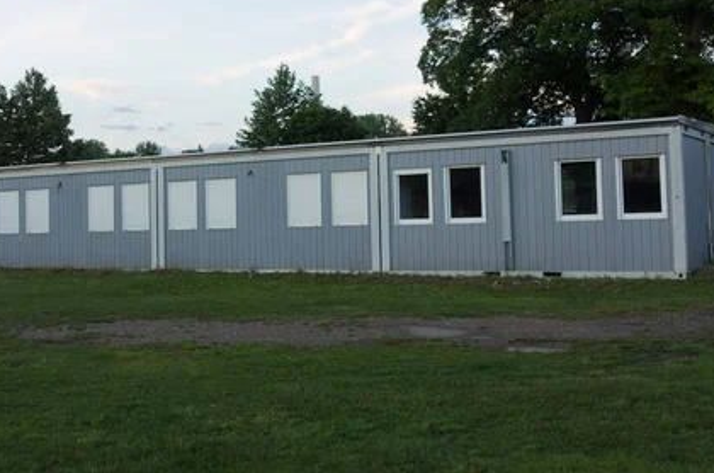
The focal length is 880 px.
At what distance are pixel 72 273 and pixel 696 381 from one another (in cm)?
1913

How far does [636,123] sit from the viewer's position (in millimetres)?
17510

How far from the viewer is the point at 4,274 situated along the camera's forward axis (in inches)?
928

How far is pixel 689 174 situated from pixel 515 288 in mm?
4217

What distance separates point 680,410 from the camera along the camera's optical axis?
6.31 m

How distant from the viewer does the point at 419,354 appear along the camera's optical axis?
9.07 metres

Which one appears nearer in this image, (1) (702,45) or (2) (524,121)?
(1) (702,45)

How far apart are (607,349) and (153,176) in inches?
643

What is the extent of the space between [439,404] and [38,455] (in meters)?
2.90

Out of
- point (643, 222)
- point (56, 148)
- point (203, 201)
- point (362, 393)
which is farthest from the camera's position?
point (56, 148)

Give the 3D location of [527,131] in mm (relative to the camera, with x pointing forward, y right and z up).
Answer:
(18569, 3576, 2197)

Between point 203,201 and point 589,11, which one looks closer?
point 203,201

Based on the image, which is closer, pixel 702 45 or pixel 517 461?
pixel 517 461

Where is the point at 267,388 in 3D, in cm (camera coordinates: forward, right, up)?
(731, -75, -127)

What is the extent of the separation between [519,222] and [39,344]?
11176 millimetres

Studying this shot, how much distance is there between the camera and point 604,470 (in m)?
5.01

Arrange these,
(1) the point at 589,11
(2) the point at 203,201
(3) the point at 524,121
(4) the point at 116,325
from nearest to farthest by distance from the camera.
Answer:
(4) the point at 116,325
(2) the point at 203,201
(1) the point at 589,11
(3) the point at 524,121

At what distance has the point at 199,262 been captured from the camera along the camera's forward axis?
886 inches

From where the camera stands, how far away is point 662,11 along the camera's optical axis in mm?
30144

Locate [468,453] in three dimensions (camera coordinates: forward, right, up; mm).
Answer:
(5403, 673, -1314)

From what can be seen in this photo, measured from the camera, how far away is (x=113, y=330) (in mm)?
11593

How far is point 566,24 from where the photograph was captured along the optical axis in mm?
30365

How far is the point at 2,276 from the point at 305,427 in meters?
19.3
